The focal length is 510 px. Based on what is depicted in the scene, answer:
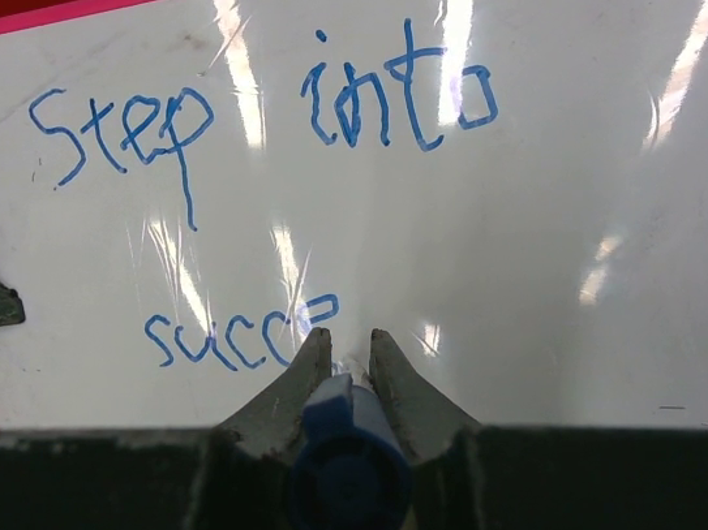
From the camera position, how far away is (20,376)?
0.834ft

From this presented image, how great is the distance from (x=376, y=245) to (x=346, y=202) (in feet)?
0.066

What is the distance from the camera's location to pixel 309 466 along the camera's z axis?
65 mm

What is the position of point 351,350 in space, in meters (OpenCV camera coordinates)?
(-0.001, 0.035, 0.210)

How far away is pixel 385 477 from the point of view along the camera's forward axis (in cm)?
6.8

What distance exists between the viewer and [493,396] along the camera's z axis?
0.200 meters

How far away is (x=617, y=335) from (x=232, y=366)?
157 millimetres

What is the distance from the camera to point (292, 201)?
0.202 metres

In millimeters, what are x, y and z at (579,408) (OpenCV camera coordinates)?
(87, 55, 194)

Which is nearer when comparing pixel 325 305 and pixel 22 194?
pixel 325 305

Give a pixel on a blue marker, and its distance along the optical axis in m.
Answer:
[343, 475], 0.068 m

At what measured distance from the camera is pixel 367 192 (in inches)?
7.65

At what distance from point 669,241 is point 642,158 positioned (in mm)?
31

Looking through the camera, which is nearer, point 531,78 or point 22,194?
point 531,78

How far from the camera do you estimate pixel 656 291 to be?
17.9cm

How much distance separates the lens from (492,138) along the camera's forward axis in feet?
0.592

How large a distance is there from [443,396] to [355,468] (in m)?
0.032

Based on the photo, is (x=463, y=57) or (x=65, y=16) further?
(x=65, y=16)
